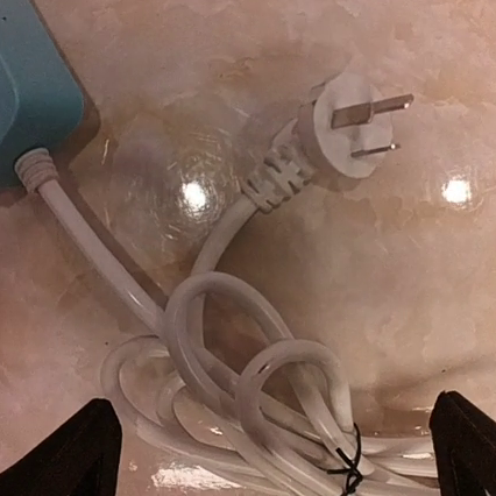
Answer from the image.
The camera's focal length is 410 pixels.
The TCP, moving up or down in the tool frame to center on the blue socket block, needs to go 76 mm up.
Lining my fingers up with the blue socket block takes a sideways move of 78 mm to the left.
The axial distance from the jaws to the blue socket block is 41 mm.
